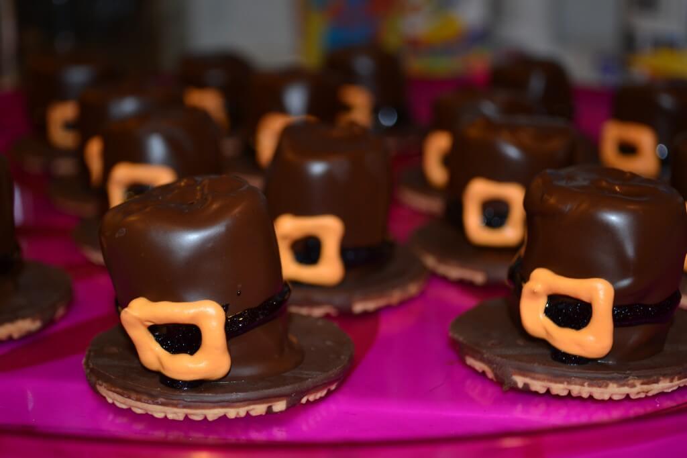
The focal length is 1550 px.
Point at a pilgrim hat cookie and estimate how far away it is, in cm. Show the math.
Pixel: (205, 310)
Edges: (131, 199), (278, 411)
Apparent span = √((278 − 131)² + (411 − 199)²) = 258 px
Physical span ≈ 5.5 cm
Distance from the camera = focal length × physical span / apparent span = 1550 × 5.5 / 258 = 33.0 cm
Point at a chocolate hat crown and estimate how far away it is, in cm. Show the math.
Pixel: (203, 260)
Edges: (133, 198), (301, 352)
Apparent span = √((301 − 133)² + (352 − 198)²) = 228 px
Physical span ≈ 4.9 cm
Distance from the camera = focal length × physical span / apparent span = 1550 × 4.9 / 228 = 33.3 cm
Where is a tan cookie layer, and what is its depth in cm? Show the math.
Pixel: (208, 411)
Edges: (108, 401), (335, 387)
Apparent span = √((335 − 108)² + (401 − 387)²) = 227 px
Physical span ≈ 4.9 cm
Distance from the camera = focal length × physical span / apparent span = 1550 × 4.9 / 227 = 33.5 cm
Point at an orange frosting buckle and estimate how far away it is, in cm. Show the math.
Pixel: (184, 315)
Edges: (121, 315), (231, 359)
Apparent span = √((231 − 121)² + (359 − 315)²) = 118 px
Physical span ≈ 2.5 cm
Distance from the camera = focal length × physical span / apparent span = 1550 × 2.5 / 118 = 32.8 cm
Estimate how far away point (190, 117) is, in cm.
43.5
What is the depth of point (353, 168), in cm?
39.9
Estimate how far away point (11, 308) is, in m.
0.38
